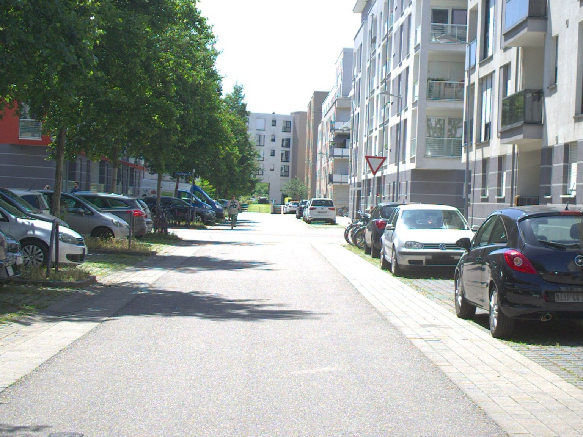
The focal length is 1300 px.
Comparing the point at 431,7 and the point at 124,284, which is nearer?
the point at 124,284

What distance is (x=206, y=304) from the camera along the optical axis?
723 inches

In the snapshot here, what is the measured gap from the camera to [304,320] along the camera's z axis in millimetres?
16062

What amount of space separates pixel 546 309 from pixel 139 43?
847 inches

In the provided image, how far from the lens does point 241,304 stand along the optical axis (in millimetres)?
18499

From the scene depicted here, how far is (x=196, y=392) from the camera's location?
10.00 metres

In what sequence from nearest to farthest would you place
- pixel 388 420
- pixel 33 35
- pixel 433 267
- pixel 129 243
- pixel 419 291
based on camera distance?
pixel 388 420, pixel 33 35, pixel 419 291, pixel 433 267, pixel 129 243

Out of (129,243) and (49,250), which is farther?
(129,243)

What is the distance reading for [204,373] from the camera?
11.1 metres

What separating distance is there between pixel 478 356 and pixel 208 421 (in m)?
4.61

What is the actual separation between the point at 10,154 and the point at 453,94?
22.0 m

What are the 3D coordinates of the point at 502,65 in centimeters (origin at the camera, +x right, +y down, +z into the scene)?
(703, -507, 4335)

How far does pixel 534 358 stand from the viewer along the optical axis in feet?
41.3

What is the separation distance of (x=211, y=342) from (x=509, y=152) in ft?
96.2

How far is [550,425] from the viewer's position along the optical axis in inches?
351

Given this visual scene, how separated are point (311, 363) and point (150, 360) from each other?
4.80ft

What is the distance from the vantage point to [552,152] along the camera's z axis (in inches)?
1496

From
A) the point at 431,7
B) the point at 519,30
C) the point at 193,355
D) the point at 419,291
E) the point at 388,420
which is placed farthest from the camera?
the point at 431,7

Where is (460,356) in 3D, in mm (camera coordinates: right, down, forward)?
(1650, 1335, 12689)

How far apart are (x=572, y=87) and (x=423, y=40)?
3526 centimetres

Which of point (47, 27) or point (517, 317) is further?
point (47, 27)

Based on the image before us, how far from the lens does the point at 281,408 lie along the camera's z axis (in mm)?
9362

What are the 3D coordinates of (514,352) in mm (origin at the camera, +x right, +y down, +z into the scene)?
(2233, 1337, 13038)
